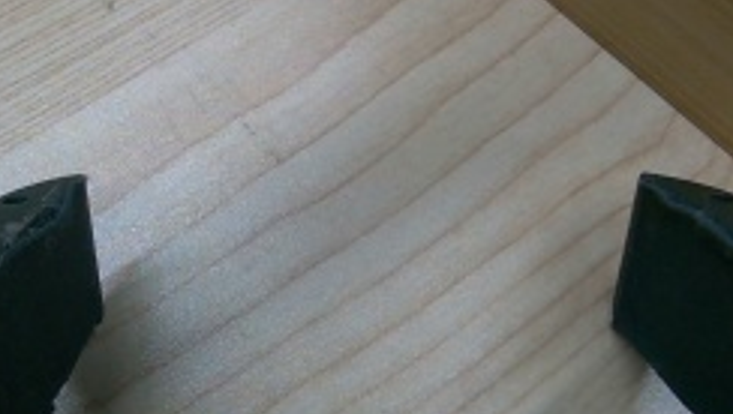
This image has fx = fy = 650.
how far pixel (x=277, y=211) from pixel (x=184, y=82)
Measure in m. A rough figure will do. 0.03
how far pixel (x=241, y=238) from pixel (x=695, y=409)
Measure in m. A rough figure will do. 0.07
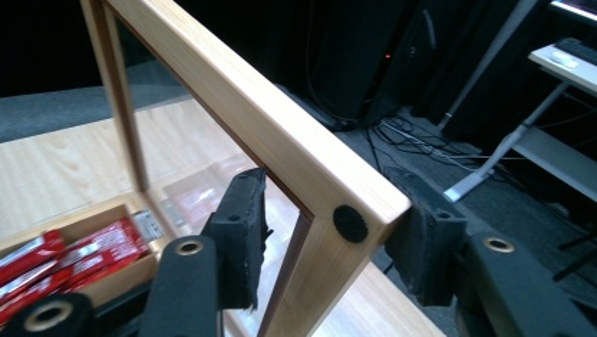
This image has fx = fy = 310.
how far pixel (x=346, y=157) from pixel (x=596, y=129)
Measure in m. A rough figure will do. 1.92
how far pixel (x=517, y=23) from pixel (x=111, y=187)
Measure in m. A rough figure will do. 1.90
